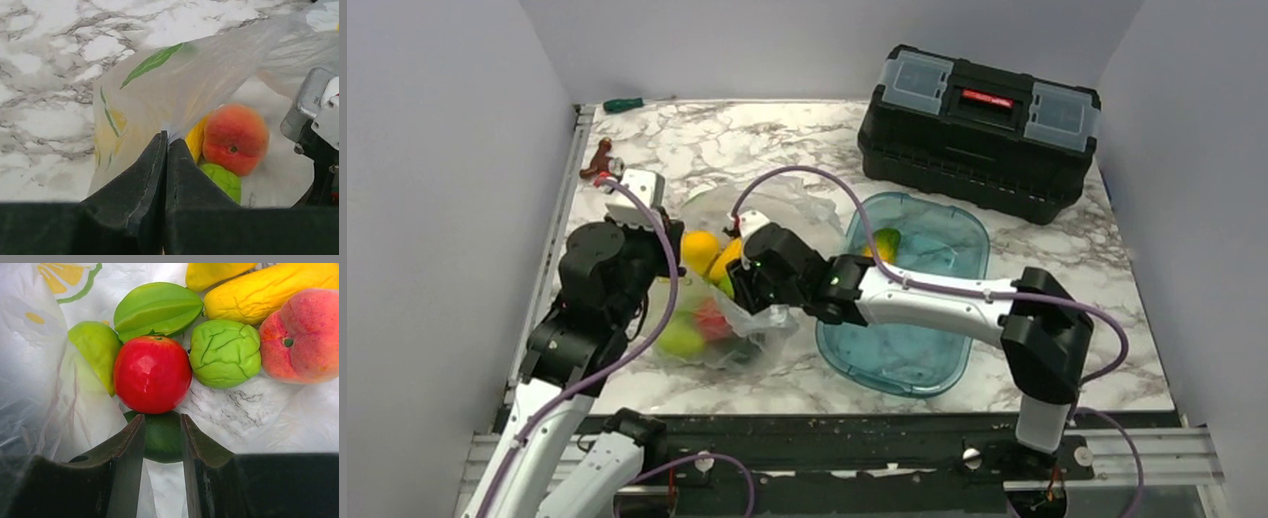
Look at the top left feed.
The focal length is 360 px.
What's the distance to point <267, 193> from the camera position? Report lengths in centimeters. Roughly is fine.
I'd estimate 43 cm.
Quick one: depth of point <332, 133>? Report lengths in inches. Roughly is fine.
Depth: 7 in.
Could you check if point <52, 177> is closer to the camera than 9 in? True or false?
false
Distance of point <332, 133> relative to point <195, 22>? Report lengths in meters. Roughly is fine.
approx 0.40 m
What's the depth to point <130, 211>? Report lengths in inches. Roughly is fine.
Approximately 3 in.
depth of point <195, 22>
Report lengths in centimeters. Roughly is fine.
I'd estimate 53 cm.
